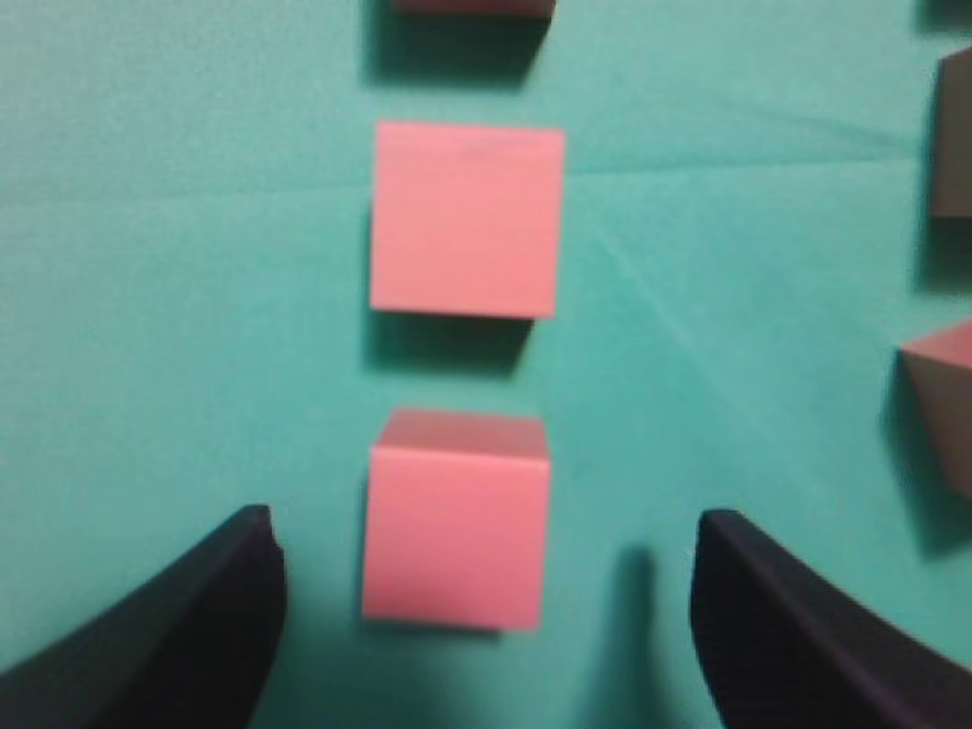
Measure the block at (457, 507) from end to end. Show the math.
True span ~ 3.9 cm
Opposite edges: (449, 624), (464, 414)
Span in the image = sqrt((464 - 449)**2 + (624 - 414)**2) = 211 px
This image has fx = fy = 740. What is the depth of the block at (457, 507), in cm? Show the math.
Distance from the camera = focal length * true span / span in the image = 740 * 3.9 / 211 = 13.7 cm
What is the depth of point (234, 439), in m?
0.15
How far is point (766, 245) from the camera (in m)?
0.15
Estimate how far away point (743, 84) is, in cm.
14.5
